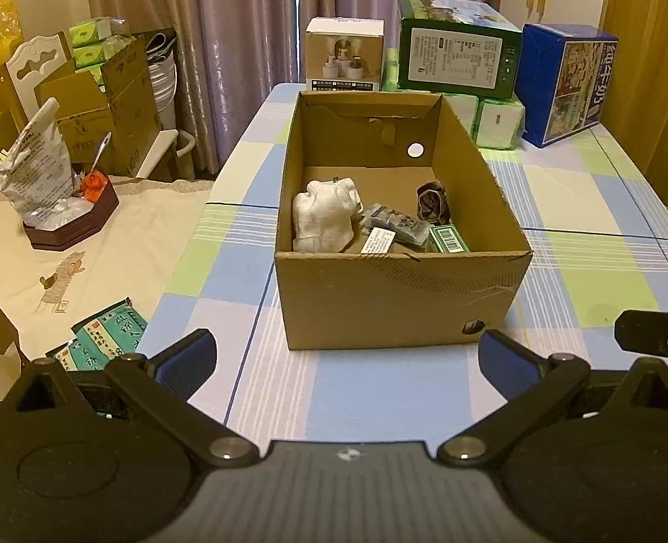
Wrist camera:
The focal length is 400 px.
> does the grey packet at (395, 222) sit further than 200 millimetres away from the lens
Yes.
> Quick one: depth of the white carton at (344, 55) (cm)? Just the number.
61
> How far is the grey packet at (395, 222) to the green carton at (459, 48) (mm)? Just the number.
322
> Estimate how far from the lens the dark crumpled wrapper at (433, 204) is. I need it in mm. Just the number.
495
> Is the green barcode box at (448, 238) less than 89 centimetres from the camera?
Yes.
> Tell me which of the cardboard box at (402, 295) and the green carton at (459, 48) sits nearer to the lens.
cardboard box
